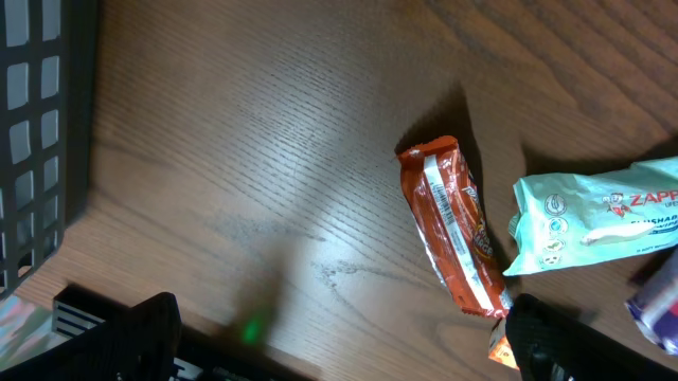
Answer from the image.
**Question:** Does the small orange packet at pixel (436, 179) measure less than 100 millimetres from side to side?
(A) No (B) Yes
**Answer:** (B)

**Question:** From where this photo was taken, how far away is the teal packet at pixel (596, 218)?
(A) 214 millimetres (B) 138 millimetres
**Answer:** (A)

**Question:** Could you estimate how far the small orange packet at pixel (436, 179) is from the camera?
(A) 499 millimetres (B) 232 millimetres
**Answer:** (B)

